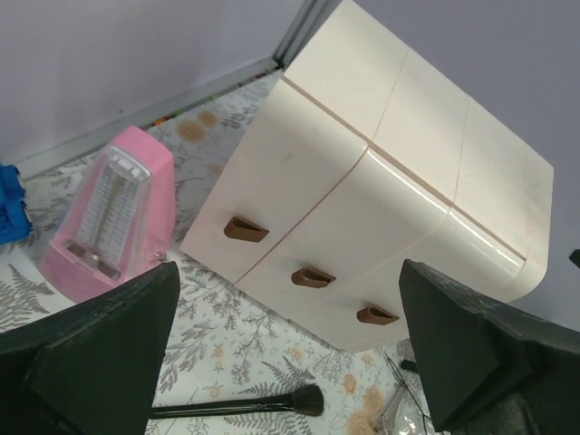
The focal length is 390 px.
in the picture how much farther away point (60, 101) is than point (421, 169)
(in cm) No need to be exact. Number only.
13
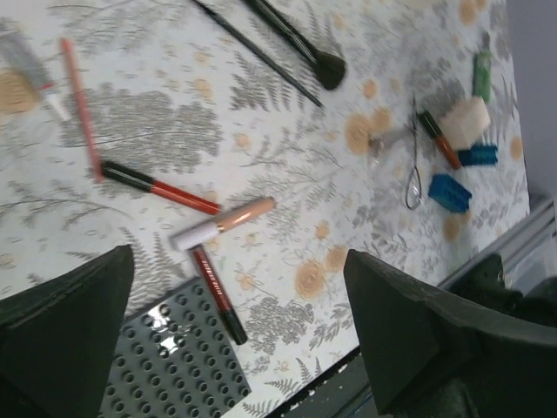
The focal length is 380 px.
in the picture how much farther away point (250, 173) is than point (158, 216)
(in cm) No need to be exact. Number only.
5
